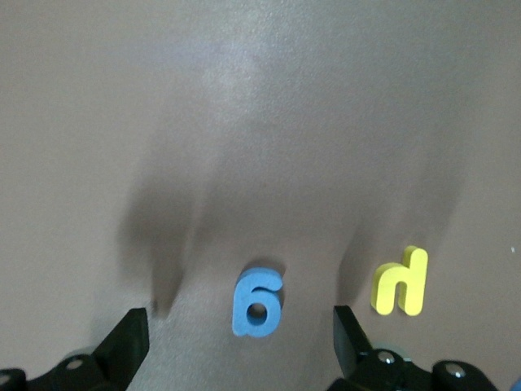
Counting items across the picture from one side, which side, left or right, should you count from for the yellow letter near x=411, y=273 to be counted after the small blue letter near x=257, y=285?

left

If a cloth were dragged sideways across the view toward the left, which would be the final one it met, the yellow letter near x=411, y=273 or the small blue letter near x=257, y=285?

the small blue letter

